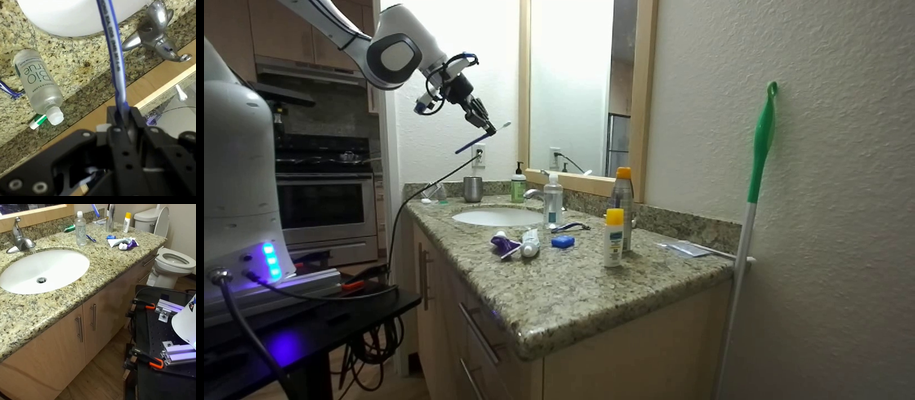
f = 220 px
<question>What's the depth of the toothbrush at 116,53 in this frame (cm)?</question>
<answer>13.4 cm</answer>
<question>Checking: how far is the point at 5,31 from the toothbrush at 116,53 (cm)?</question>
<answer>30.8 cm</answer>
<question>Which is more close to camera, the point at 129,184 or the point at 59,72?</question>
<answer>The point at 129,184</answer>
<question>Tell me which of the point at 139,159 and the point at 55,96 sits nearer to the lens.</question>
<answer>The point at 139,159</answer>
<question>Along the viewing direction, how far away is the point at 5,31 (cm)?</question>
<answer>37.2 cm</answer>
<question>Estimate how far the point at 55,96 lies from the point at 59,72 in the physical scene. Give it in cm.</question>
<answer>16.6 cm</answer>
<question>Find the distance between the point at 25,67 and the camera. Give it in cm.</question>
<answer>39.9 cm</answer>
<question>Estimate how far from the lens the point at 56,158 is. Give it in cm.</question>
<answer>9.8 cm</answer>
